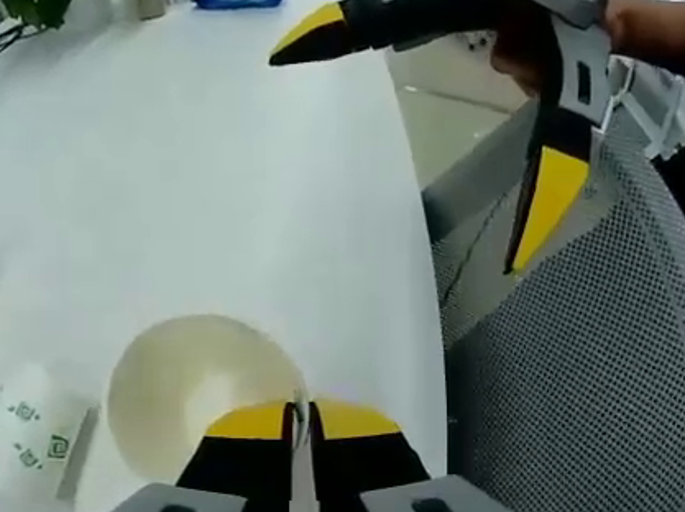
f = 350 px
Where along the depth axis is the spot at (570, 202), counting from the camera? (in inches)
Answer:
around 4.4 inches
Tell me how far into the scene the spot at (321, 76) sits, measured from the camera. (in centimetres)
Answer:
around 40.1 centimetres
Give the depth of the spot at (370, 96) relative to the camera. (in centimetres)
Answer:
around 39.2 centimetres
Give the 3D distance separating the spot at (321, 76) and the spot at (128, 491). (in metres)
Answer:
around 0.468 metres
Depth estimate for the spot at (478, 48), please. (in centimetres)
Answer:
around 266.0 centimetres
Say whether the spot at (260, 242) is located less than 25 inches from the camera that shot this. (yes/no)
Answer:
yes
